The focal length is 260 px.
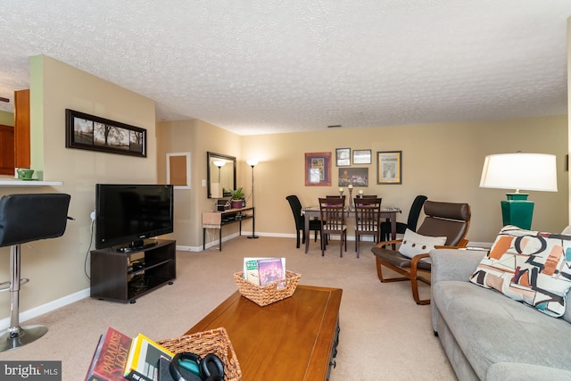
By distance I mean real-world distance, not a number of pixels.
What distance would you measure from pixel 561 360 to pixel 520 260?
692 millimetres

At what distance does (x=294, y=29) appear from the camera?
78.0 inches

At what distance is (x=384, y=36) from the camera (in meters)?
2.09

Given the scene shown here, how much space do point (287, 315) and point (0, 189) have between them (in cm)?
250

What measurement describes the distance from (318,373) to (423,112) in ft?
14.4

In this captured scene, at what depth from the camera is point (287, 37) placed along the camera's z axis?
82.2 inches

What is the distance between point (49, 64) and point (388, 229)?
15.2ft

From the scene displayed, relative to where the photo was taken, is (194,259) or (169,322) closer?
(169,322)

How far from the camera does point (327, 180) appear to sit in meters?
5.59

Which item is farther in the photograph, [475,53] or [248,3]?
[475,53]

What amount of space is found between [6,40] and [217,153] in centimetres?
322

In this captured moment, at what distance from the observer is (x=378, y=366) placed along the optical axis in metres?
1.65

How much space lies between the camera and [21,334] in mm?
2006

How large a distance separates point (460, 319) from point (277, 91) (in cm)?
289

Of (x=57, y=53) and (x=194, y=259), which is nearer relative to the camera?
(x=57, y=53)

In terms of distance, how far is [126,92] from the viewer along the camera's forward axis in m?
3.17

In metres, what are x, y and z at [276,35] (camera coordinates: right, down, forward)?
(-0.07, -1.21, 2.05)

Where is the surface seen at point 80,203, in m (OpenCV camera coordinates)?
(-2.09, 0.14, 2.67)

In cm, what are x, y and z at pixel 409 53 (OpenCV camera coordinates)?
(114, -125, 239)

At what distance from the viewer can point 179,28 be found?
196 cm

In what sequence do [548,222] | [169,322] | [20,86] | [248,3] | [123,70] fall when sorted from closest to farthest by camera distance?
[248,3], [169,322], [123,70], [20,86], [548,222]

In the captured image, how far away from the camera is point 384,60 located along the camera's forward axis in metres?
2.50

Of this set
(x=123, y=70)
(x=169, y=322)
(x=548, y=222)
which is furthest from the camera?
(x=548, y=222)
